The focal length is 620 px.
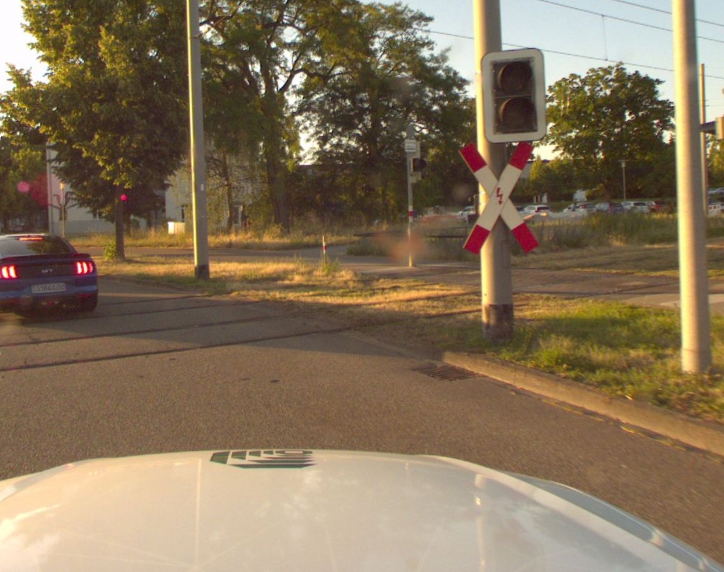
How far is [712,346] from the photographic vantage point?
6.86 m

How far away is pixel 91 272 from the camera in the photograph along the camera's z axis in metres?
9.07

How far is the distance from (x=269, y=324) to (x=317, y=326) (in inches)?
29.1

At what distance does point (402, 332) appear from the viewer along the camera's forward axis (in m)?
8.04

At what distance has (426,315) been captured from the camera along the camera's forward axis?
9.57m

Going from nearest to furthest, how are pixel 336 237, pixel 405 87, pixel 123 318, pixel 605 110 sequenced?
pixel 123 318, pixel 336 237, pixel 405 87, pixel 605 110

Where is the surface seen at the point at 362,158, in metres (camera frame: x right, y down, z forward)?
(-0.17, -6.66, 33.16)

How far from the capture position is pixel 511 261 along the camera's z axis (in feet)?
59.0

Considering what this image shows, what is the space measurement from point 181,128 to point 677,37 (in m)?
14.9

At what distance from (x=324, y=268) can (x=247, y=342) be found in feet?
27.5

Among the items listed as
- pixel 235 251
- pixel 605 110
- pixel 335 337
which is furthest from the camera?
pixel 605 110

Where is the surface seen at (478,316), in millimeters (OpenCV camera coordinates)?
(1550, 393, 9351)

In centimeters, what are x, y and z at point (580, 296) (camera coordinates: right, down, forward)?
(349, 12, 1127)

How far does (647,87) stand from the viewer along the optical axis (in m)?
70.7

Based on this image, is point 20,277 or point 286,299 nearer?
point 20,277

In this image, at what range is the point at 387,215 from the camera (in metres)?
35.0

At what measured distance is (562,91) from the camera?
7139 cm

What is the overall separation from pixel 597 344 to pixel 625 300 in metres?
4.73

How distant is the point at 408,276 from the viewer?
1533cm

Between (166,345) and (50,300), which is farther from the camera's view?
(50,300)

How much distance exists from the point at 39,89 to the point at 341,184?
19258mm

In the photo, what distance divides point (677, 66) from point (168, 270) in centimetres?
1310
